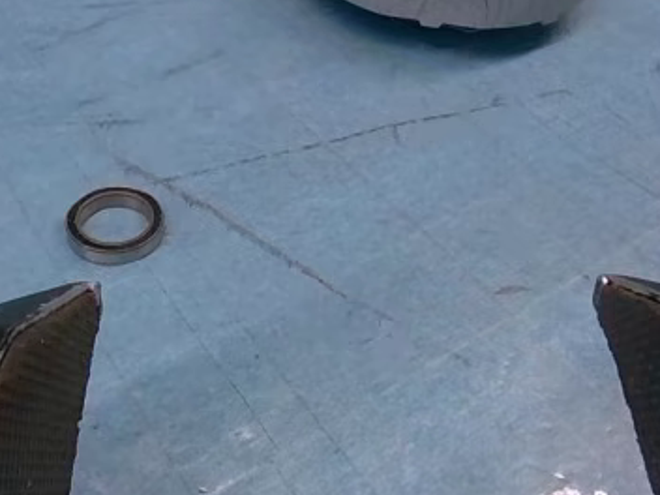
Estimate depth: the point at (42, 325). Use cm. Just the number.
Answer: 8.2
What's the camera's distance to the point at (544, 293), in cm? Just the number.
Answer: 15.6
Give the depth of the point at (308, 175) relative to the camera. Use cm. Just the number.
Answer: 17.6
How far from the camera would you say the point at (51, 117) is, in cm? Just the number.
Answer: 18.4
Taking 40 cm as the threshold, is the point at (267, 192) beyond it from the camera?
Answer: No.
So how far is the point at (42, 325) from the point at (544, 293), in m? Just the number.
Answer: 0.107
